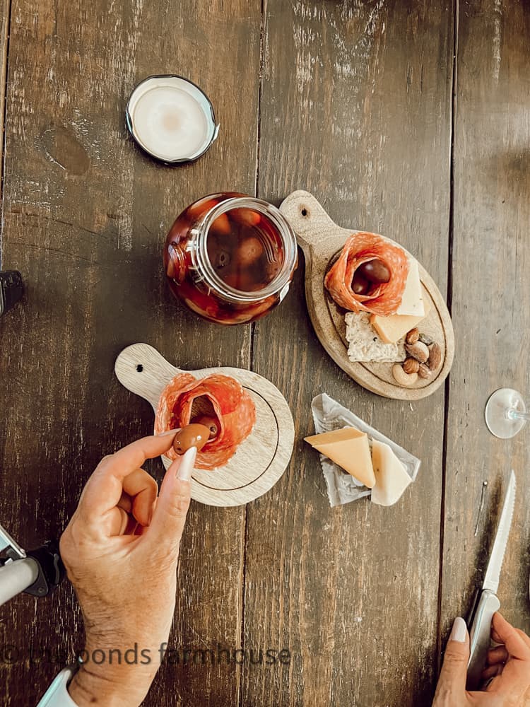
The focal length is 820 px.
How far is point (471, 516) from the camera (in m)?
0.800
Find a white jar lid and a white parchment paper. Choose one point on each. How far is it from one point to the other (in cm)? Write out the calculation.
White jar lid: pixel (171, 119), depth ≈ 72.4 cm
White parchment paper: pixel (331, 469), depth ≈ 76.0 cm
Offset across the image ≈ 34.4 cm
Depth offset = 76.0 − 72.4 = 3.6 cm
Total distance = √(offset across the image² + depth offset²) = √(34.4² + 3.6²) = 34.6 cm
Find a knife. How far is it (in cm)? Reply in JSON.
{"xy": [488, 594], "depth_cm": 79.0}
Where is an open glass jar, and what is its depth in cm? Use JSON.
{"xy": [230, 256], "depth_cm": 64.9}
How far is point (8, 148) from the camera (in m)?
0.708
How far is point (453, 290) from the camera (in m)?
0.803
